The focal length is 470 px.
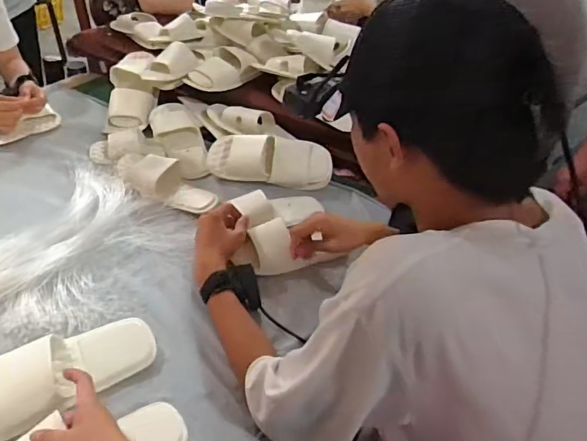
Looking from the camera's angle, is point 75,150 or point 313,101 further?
point 75,150

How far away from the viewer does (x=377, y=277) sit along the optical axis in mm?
458

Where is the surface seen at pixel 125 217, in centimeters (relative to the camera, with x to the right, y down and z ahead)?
(-29.8, -0.6, 79.8)

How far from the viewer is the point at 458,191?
0.51 metres

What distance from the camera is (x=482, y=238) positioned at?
497 mm

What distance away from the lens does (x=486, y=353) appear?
1.527 ft

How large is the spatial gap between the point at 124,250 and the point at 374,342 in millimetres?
469

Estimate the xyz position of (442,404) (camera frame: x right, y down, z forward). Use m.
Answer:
(0.148, 0.184, 0.526)

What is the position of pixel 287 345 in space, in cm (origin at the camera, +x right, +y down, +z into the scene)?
(-1.3, 17.9, 70.5)

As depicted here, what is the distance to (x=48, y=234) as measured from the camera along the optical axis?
745mm

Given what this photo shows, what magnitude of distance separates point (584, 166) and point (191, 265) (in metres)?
0.85

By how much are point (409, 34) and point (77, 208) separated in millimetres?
615

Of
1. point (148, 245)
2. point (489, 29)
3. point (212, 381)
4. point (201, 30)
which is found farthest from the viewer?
point (201, 30)

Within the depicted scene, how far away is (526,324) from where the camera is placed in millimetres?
451

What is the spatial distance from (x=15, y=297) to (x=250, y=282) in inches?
13.91

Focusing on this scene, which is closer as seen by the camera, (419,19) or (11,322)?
(419,19)

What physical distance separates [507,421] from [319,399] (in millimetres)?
179

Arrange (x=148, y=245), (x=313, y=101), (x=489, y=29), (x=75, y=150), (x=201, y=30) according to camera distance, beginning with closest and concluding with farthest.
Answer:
(x=489, y=29)
(x=313, y=101)
(x=148, y=245)
(x=75, y=150)
(x=201, y=30)

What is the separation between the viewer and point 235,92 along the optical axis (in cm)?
108.7

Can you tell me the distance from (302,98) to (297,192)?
0.36m

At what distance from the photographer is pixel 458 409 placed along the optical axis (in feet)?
1.71

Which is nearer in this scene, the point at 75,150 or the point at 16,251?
the point at 16,251

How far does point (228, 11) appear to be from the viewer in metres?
1.06
